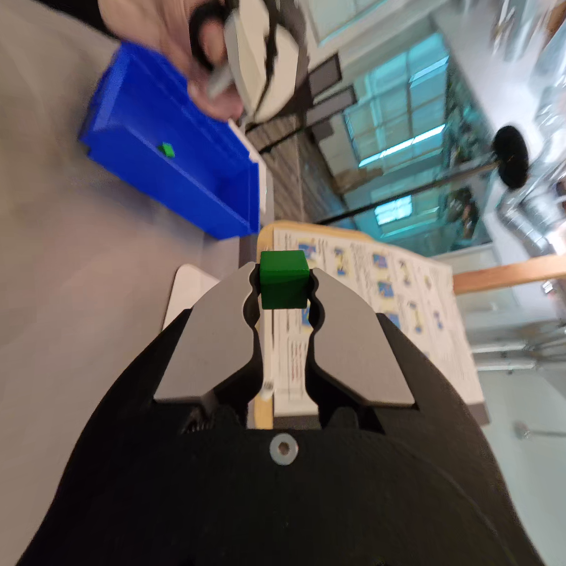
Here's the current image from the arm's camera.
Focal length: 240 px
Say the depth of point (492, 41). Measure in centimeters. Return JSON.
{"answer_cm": 286.5}
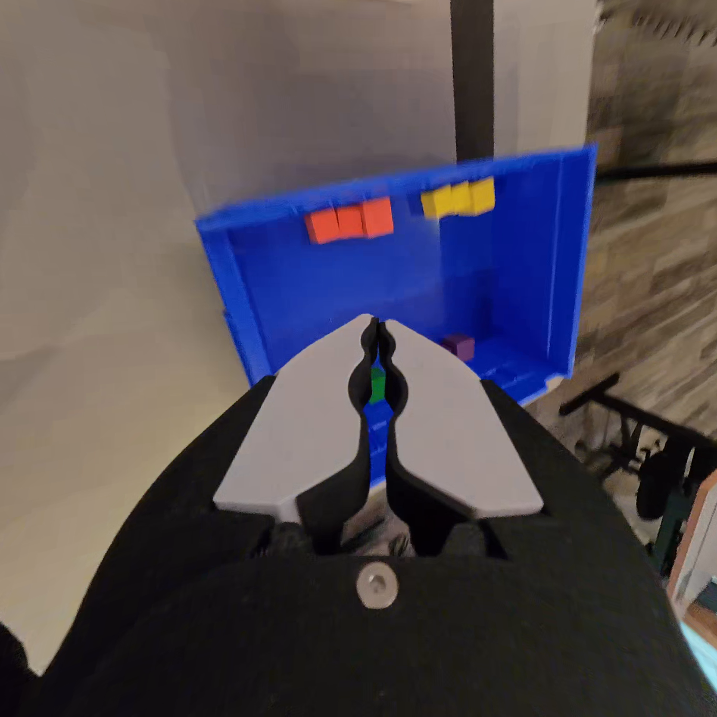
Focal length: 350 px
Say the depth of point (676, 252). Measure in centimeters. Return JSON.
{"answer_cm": 205.5}
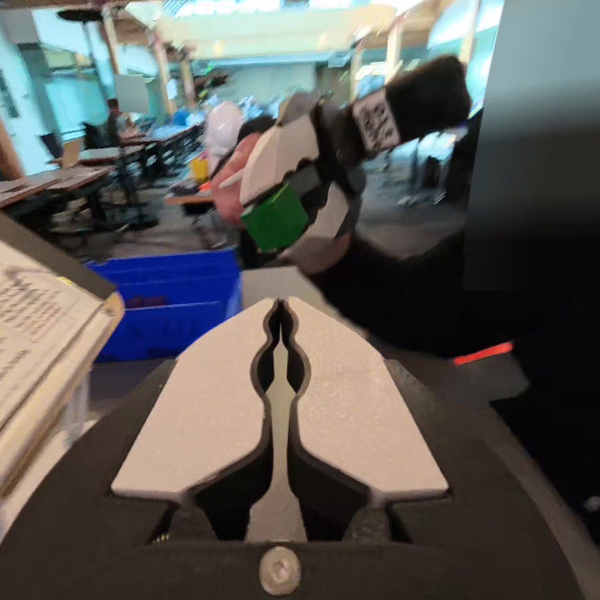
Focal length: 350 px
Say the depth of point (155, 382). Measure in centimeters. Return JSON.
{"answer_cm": 8.4}
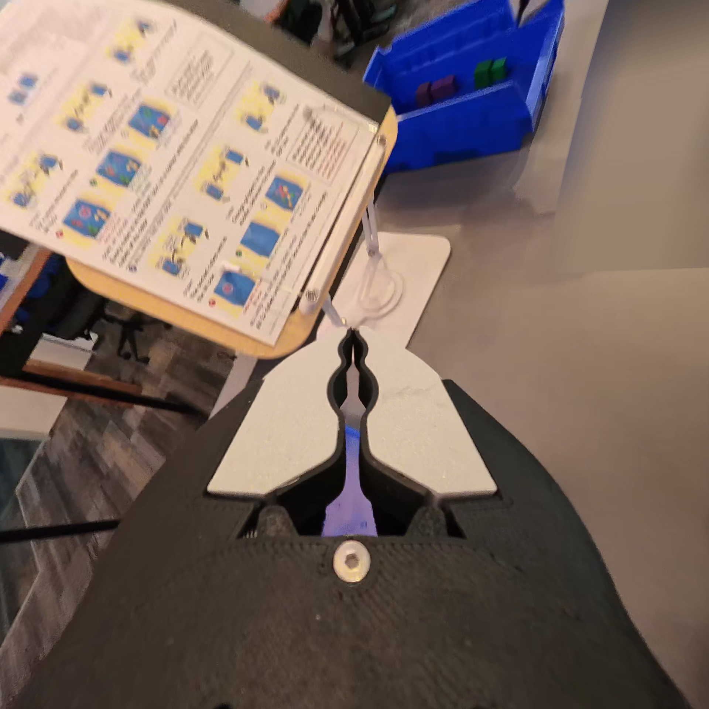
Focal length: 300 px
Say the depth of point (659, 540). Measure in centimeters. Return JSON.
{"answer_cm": 24.3}
